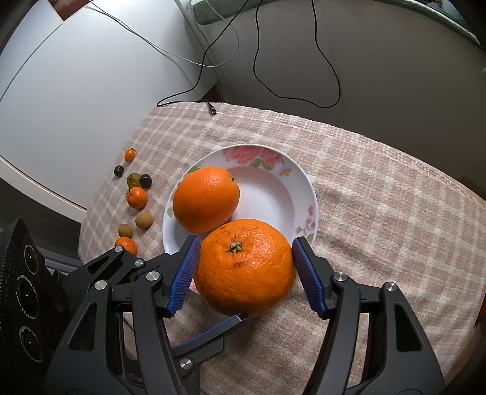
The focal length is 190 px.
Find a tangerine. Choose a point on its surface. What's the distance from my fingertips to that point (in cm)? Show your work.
Where the fingertips would meet: at (245, 243), depth ≈ 12.9 cm
Tangerine: at (206, 198), depth ≈ 17.4 cm
Forward = object depth − fingertip depth = 17.4 − 12.9 = 4.5 cm
Right of the fingertips ≈ -3.6 cm
Down from the fingertips ≈ -3.1 cm
Straight-line distance = √(forward² + right² + down²) = √(4.5² + (-3.6)² + (-3.1)²) = 6.5 cm
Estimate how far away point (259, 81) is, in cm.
53.0
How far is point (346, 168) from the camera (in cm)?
20.5
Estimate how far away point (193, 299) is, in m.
0.193
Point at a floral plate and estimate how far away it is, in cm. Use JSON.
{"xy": [277, 194], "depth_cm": 20.6}
